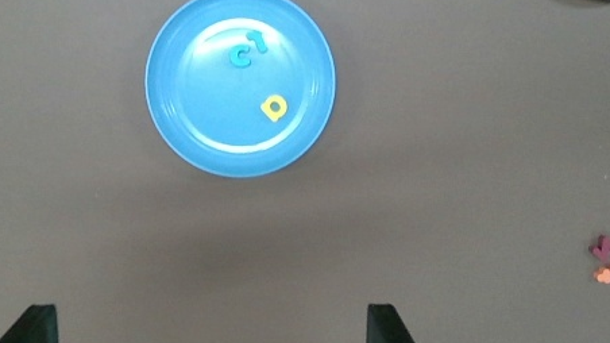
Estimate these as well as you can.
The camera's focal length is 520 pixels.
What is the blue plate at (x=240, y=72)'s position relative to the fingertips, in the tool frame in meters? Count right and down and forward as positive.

0.003, -0.076, 0.404

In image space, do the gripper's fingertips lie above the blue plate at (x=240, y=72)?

no

